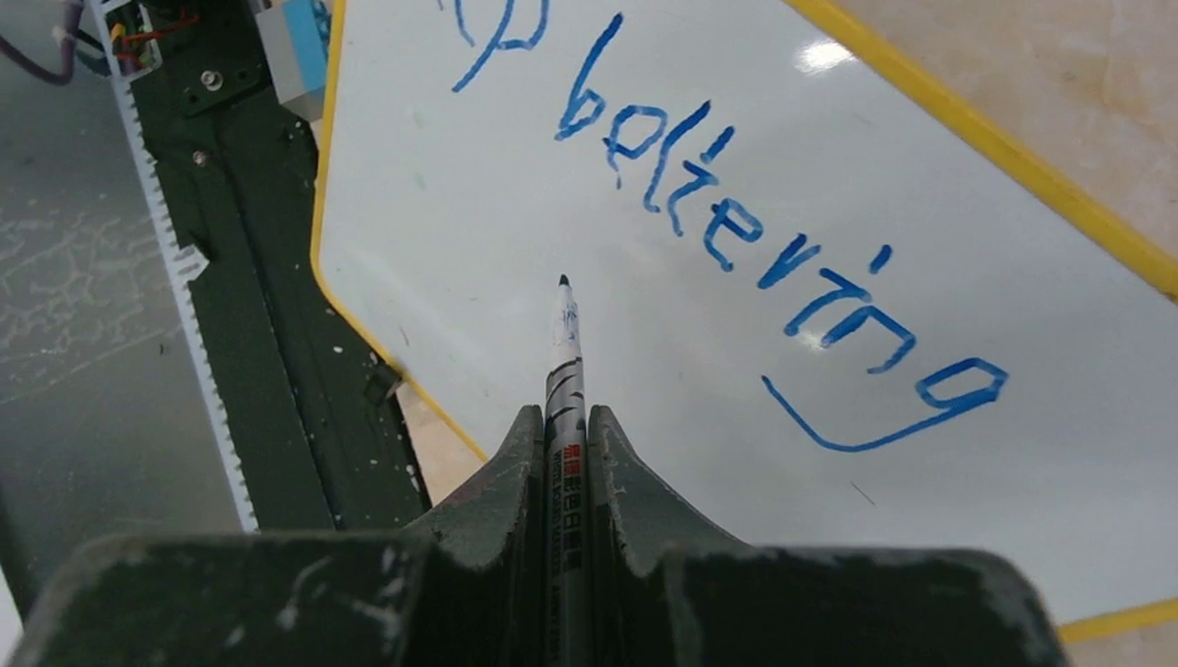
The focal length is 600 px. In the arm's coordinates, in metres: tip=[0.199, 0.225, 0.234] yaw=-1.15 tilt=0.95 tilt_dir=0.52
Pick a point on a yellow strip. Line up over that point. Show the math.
Yellow strip: pixel (464, 437)
Where the gripper would land: (627, 399)
Offset right in the picture: about -0.090 m
Offset up in the picture: about -0.021 m
Picture right, in the arm's axes = (cos(yaw), sin(yaw)) = (cos(-1.15), sin(-1.15)) = (0.408, -0.913)
Picture up, in the arm's axes = (-sin(yaw), cos(yaw)) = (0.913, 0.408)
Move = offset right * picture right + offset up * picture up = -0.090 * (0.408, -0.913) + (-0.021) * (0.913, 0.408) = (-0.056, 0.074) m
Target = tip + move = (0.199, 0.225) + (-0.056, 0.074) = (0.143, 0.299) m
Length of the move = sqrt((-0.056)^2 + 0.074^2) = 0.093 m
Lined up before moving (within 0.02 m)? 0.093 >= 0.02, so no
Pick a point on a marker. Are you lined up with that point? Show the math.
Marker: pixel (557, 482)
Where the gripper would land: (627, 399)
Offset right in the picture: about 0.006 m (as if seen from straight overhead; perspective puts the point's pixel left of the landing spot)
Offset up in the picture: about -0.007 m
Picture right, in the arm's axes = (cos(yaw), sin(yaw)) = (cos(-1.15), sin(-1.15)) = (0.408, -0.913)
Picture up, in the arm's axes = (-sin(yaw), cos(yaw)) = (0.913, 0.408)
Move = offset right * picture right + offset up * picture up = 0.006 * (0.408, -0.913) + (-0.007) * (0.913, 0.408) = (-0.004, -0.008) m
Target = tip + move = (0.199, 0.225) + (-0.004, -0.008) = (0.195, 0.217) m
Length of the move = sqrt((-0.004)^2 + (-0.008)^2) = 0.009 m
Lined up (within 0.02 m)? 0.009 < 0.02, so yes
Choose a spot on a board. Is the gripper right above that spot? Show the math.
Board: pixel (881, 355)
Where the gripper would land: (627, 399)
Offset right in the picture: about 0.093 m
Offset up in the picture: about 0.019 m
Picture right, in the arm's axes = (cos(yaw), sin(yaw)) = (cos(-1.15), sin(-1.15)) = (0.408, -0.913)
Picture up, in the arm's axes = (-sin(yaw), cos(yaw)) = (0.913, 0.408)
Move = offset right * picture right + offset up * picture up = 0.093 * (0.408, -0.913) + 0.019 * (0.913, 0.408) = (0.055, -0.077) m
Target = tip + move = (0.199, 0.225) + (0.055, -0.077) = (0.254, 0.148) m
Length of the move = sqrt(0.055^2 + (-0.077)^2) = 0.095 m
Lined up (within 0.02 m)? 0.095 >= 0.02, so no
